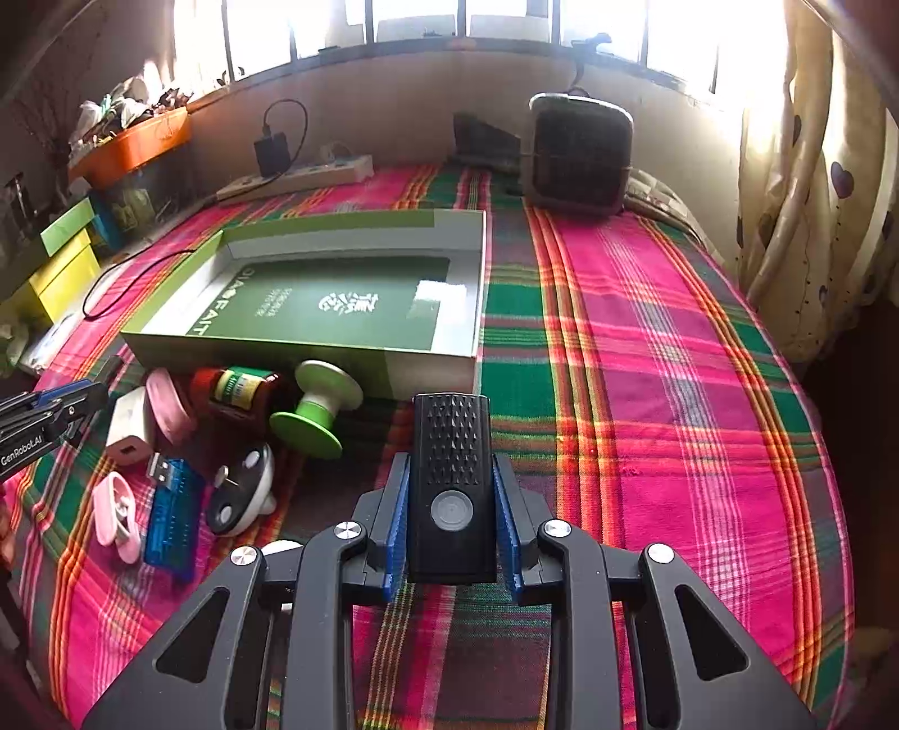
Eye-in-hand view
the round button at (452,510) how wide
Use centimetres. 1.3 centimetres
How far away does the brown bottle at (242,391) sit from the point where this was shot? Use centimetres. 13.1 centimetres
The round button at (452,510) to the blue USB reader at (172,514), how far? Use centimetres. 11.9 centimetres
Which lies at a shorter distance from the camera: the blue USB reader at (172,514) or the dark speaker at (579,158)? The blue USB reader
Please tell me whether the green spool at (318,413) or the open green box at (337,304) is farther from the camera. The open green box
